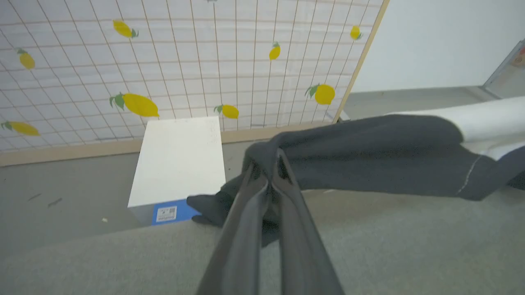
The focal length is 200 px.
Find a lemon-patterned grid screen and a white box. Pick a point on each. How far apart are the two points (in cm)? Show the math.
Lemon-patterned grid screen: pixel (164, 61), depth ~ 51.4 cm
White box: pixel (178, 159), depth ~ 54.7 cm
Offset in the image plane ~ 25.6 cm
Depth offset = 54.7 - 51.4 = 3.3 cm
Straight-line distance = sqrt(offset in the image plane**2 + depth offset**2) = sqrt(25.6**2 + 3.3**2) = 25.8 cm
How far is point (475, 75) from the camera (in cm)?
110.5
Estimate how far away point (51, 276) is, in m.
0.183
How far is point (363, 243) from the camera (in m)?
0.220
